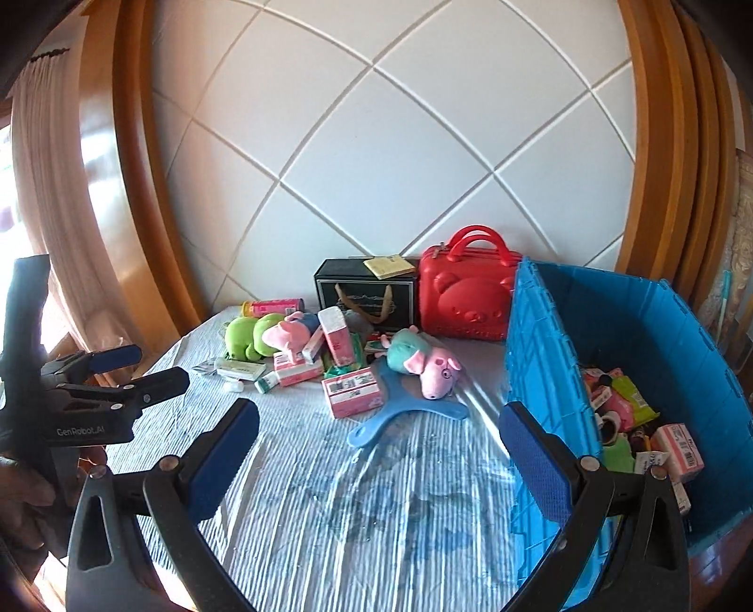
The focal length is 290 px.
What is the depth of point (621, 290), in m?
0.479
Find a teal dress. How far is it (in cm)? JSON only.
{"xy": [403, 350], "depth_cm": 66.7}
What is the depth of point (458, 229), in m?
0.763
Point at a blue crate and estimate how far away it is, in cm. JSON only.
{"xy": [541, 358], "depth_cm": 34.7}
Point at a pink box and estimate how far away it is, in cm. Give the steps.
Pixel: (353, 396)
Endpoints: (327, 401), (378, 386)
Span in pixels = sqrt((378 - 327)^2 + (401 - 386)^2) = 53 px
Physical span: about 11.4 cm
Distance from the camera = focal length * physical span / span in pixels = 290 * 11.4 / 53 = 62.4 cm
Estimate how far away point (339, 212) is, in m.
0.788
